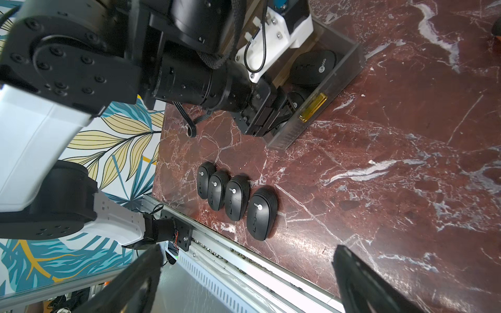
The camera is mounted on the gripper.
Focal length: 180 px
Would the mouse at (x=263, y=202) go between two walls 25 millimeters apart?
No.
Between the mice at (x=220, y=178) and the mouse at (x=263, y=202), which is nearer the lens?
The nearer one is the mouse.
